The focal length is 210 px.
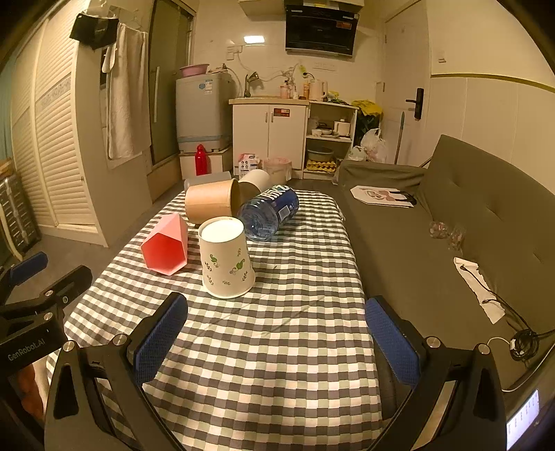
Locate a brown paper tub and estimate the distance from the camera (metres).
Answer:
(212, 202), 0.343 metres

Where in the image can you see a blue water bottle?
[270, 212]

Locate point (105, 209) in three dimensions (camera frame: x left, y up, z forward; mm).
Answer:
(1086, 149, 1022)

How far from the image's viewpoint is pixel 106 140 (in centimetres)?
91.3

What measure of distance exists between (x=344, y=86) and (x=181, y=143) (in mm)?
1844

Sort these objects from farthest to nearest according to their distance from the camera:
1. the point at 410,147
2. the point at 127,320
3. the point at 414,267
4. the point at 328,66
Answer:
the point at 328,66, the point at 410,147, the point at 414,267, the point at 127,320

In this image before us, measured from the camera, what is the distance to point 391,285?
1.819 feet

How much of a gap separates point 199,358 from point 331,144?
226.4 centimetres

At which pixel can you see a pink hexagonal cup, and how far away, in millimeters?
(166, 245), 259 millimeters

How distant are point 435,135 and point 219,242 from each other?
149.8 cm

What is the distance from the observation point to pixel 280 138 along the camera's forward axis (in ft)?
6.258

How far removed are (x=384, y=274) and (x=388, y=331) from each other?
593mm

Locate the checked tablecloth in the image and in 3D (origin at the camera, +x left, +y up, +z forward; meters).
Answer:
(277, 347), at (0.000, -0.117, 0.198)

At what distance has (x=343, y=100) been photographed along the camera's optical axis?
1.954m

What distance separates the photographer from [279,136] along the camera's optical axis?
1.897 m

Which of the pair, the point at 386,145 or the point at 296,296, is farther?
the point at 386,145

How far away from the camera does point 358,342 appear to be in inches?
7.84

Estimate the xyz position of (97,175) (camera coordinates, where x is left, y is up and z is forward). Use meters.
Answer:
(1.076, 0.347, 0.907)

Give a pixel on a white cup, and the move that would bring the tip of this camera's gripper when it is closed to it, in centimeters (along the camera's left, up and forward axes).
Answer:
[255,182], offset (4.5, 13.6, 28.0)

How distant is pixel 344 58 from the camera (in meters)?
1.676

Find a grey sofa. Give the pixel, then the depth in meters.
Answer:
(451, 226), 0.734 meters

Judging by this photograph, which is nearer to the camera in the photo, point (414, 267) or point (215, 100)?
point (414, 267)

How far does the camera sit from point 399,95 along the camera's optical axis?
139.2 centimetres
